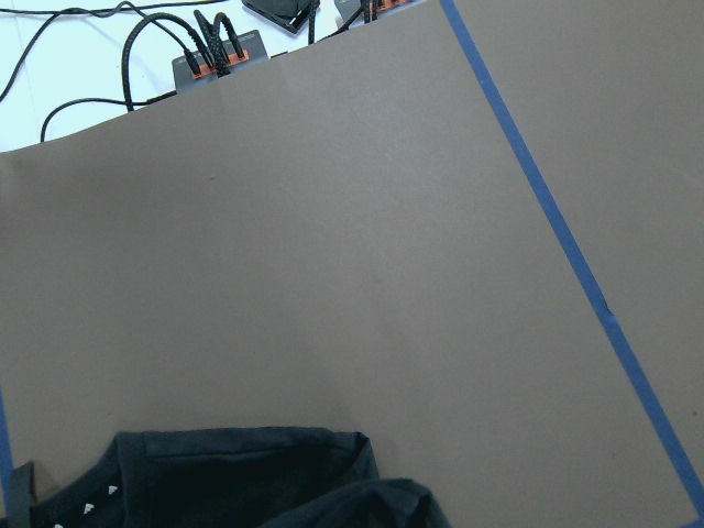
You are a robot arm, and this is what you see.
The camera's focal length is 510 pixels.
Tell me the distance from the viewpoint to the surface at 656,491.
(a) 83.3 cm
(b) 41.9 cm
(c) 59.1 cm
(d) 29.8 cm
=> d
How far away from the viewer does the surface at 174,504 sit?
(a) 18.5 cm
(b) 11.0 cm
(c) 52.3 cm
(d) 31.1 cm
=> d
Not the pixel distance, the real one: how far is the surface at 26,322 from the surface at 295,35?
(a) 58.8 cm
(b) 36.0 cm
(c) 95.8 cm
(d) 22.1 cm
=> b
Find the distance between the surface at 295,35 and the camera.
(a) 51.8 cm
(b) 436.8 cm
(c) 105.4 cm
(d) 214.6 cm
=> a
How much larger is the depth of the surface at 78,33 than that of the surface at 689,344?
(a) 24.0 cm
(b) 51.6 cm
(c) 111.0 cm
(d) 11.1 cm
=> a
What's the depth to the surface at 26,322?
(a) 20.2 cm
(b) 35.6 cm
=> b
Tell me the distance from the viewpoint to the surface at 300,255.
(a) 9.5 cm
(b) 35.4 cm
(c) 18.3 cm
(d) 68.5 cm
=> b
